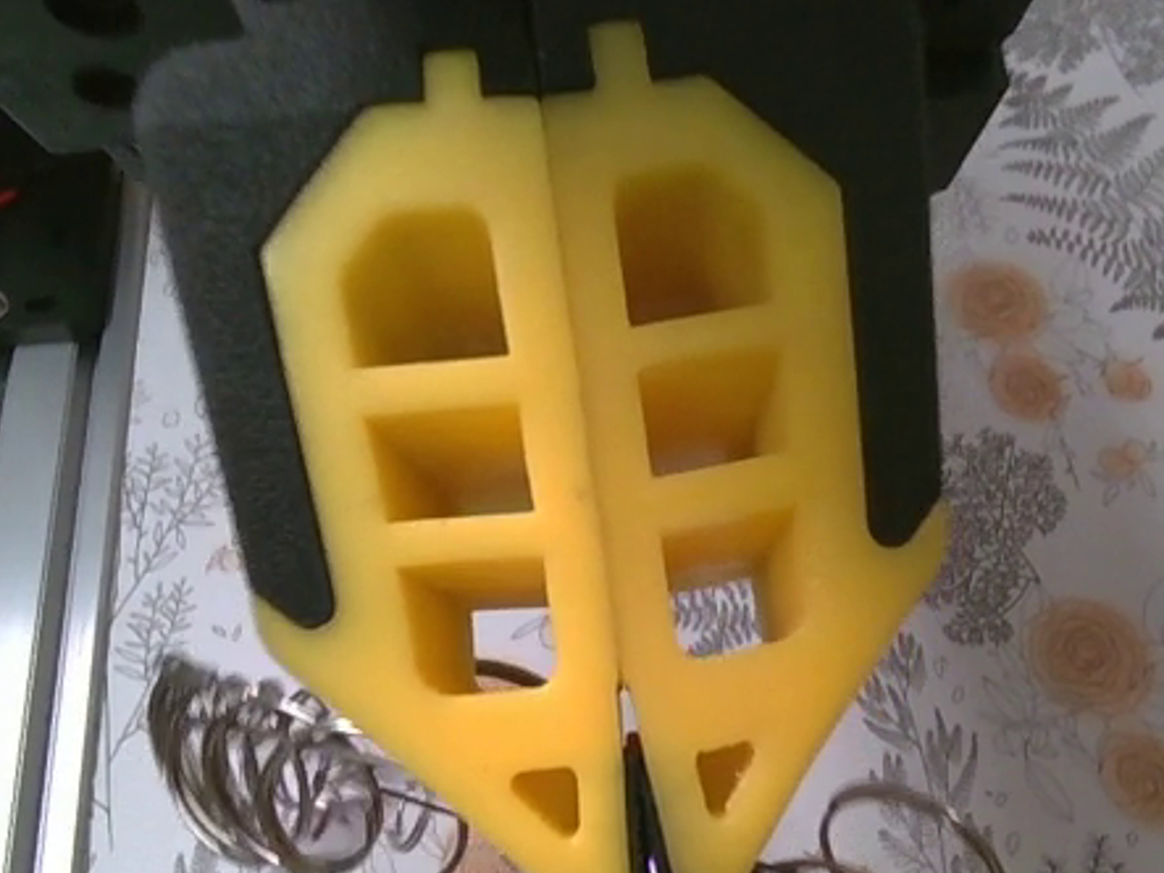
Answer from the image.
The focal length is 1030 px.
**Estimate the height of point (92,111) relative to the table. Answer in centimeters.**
23.6

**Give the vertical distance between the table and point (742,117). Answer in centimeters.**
25.4

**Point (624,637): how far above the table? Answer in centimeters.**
23.1

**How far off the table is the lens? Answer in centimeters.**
30.2

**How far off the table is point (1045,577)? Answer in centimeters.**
0.0

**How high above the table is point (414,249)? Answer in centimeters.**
24.6

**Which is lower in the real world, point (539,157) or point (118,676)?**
point (118,676)

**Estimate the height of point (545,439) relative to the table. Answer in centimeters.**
24.1

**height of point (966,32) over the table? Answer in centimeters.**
23.6

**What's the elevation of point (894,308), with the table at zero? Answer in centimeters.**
24.6

